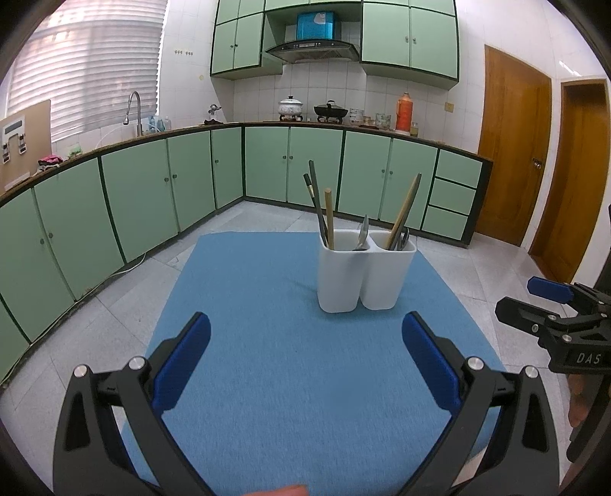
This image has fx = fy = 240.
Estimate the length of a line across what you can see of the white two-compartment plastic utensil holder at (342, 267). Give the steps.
True size ≈ 13.9 cm
Opposite edges: (341, 312), (343, 230)
Size in pixels = sqrt((343 - 341)^2 + (312 - 230)^2) = 82 px
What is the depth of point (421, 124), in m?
1.83
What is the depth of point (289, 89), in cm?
210.3
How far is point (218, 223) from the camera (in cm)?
185.1
